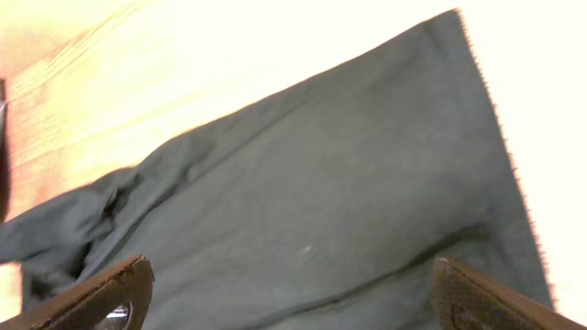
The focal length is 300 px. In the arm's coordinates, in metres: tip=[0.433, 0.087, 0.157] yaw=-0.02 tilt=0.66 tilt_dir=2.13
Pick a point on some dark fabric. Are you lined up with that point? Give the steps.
Dark fabric: pixel (290, 211)
Where the gripper would land if lowered vertically: (369, 227)
Gap right in the picture: about -0.072 m
Gap up in the picture: about 0.012 m
Picture right, in the arm's axes = (cos(yaw), sin(yaw)) = (cos(-0.02), sin(-0.02)) = (1.000, -0.020)
Picture up, in the arm's axes = (-sin(yaw), cos(yaw)) = (0.020, 1.000)
Move = gap right * picture right + gap up * picture up = -0.072 * (1.000, -0.020) + 0.012 * (0.020, 1.000) = (-0.072, 0.013) m
Target = tip + move = (0.433, 0.087) + (-0.072, 0.013) = (0.361, 0.100) m
Distance to move = sqrt((-0.072)^2 + 0.013^2) = 0.073 m
Lined up (within 0.02 m)? 0.073 >= 0.02, so no
